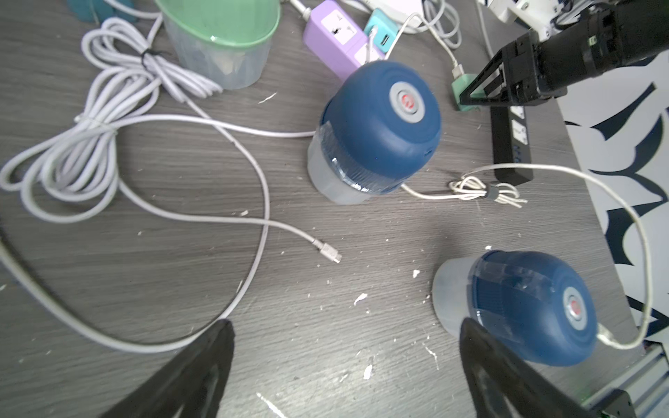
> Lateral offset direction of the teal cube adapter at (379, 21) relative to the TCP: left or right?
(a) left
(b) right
b
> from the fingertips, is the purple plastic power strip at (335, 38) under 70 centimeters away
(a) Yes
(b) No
a
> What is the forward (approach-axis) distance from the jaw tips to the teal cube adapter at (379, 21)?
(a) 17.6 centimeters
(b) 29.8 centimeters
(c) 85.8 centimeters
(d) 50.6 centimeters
b
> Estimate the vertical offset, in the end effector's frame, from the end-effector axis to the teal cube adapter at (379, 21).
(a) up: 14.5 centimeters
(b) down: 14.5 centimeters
a
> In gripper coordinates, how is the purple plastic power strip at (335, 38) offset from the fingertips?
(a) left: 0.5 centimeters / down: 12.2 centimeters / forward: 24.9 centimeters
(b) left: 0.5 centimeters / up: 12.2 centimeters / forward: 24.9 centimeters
b
